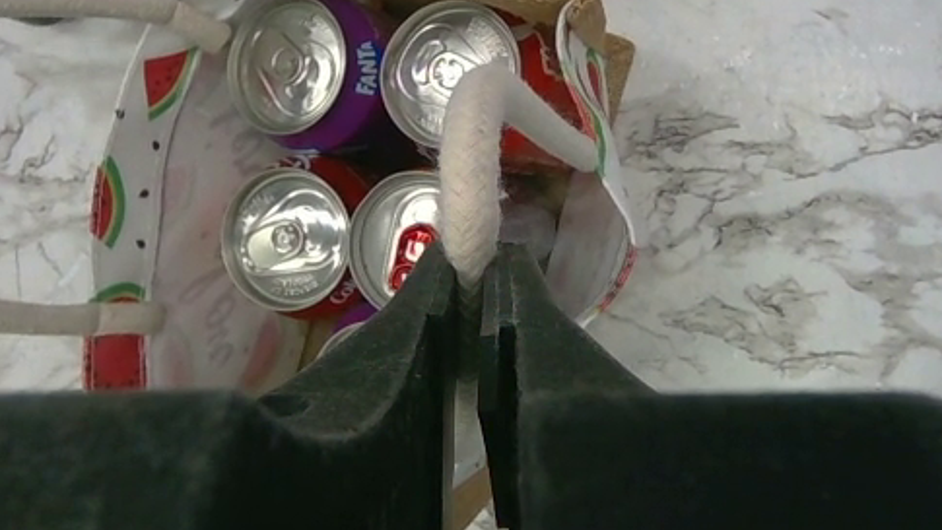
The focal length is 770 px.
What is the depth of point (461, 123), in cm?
13.3
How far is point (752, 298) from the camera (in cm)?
36.0
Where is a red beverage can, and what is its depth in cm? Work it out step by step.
Position in the image: (286, 220)
Opposite edges: (288, 316), (300, 155)
Size in the image = sqrt((300 - 288)^2 + (316 - 155)^2) = 161 px
Actual size: about 6.1 cm
Distance = focal length * actual size / size in the image = 770 * 6.1 / 161 = 29.2 cm
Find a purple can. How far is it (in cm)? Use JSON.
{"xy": [307, 51], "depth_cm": 28.8}
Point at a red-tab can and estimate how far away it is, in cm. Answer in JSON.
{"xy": [395, 226], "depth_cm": 25.8}
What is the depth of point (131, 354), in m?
0.276
